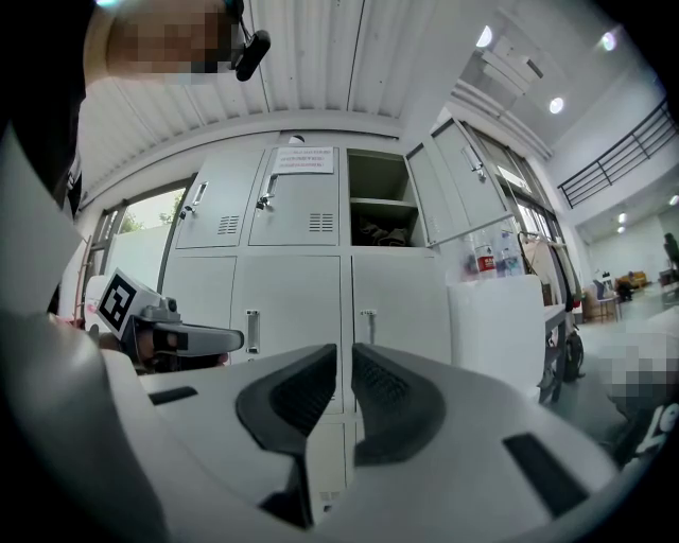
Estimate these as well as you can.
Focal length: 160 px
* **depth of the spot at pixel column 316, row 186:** 49 cm
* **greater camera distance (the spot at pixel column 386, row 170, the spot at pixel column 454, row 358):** the spot at pixel column 386, row 170
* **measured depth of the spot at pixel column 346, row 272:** 42 cm
